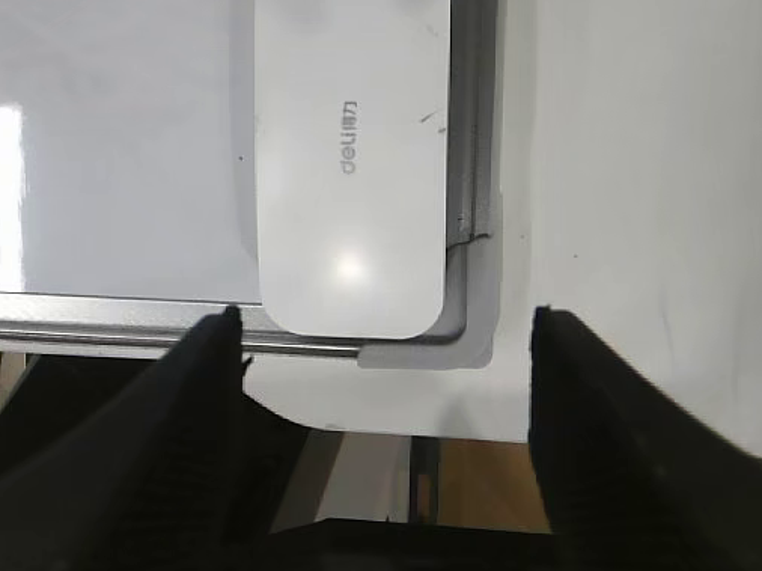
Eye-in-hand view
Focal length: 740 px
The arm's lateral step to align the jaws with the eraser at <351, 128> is 0.007 meters to the left.
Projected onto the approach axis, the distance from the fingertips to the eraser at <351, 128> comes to 0.121 meters.
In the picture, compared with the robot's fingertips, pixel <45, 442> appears lower.
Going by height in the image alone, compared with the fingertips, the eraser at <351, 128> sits higher.
